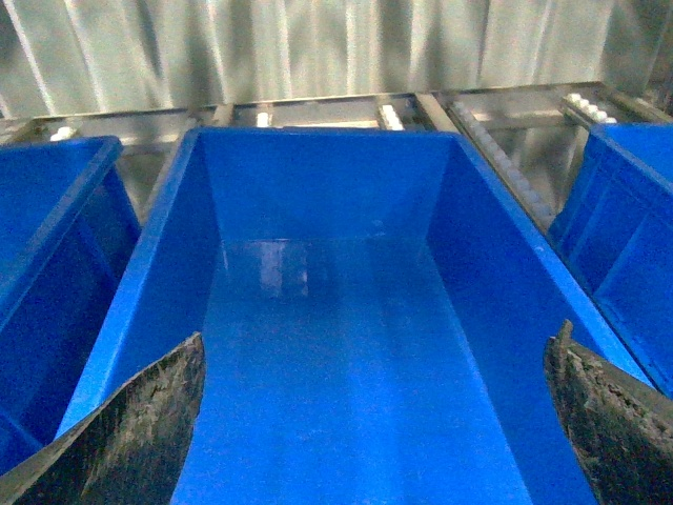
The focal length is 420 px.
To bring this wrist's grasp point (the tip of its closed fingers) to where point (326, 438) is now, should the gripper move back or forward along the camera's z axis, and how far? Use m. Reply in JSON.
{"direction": "forward", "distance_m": 0.301}

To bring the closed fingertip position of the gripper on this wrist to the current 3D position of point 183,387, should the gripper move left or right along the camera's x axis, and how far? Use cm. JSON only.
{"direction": "left", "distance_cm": 4.1}

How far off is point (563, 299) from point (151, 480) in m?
0.327

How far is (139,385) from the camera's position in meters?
0.080

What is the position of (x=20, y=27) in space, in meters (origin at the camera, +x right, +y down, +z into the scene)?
(-0.687, -0.499, 0.904)

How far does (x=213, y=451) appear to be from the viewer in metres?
0.385

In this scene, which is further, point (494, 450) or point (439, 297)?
point (439, 297)

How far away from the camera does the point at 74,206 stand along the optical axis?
398mm

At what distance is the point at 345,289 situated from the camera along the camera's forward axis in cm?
56.9

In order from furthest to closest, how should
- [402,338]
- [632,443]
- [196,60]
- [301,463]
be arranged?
1. [196,60]
2. [402,338]
3. [301,463]
4. [632,443]

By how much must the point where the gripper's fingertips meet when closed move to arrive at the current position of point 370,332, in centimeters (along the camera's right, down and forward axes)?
(3.3, 6.9, 40.9)

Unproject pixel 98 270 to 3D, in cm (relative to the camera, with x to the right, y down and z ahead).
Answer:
(-26.8, 1.5, 46.7)

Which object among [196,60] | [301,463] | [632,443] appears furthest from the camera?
[196,60]

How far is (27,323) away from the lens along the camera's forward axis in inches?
13.48

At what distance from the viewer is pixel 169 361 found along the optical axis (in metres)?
0.087

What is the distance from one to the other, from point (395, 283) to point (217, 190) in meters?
0.281

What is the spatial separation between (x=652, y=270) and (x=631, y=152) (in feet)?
0.558

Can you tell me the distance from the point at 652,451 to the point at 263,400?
1.312 feet

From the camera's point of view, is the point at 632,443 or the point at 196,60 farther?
the point at 196,60

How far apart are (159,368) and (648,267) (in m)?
0.505

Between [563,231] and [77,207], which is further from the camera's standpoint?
[563,231]

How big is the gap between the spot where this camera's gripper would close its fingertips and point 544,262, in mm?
307

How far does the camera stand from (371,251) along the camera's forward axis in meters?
0.633

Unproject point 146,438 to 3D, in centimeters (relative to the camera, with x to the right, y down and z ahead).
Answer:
(-3.5, 3.3, 7.7)

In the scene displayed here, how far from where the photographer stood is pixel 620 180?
1.533ft

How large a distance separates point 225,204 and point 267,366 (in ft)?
0.824

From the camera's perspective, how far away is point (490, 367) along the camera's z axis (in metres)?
0.441
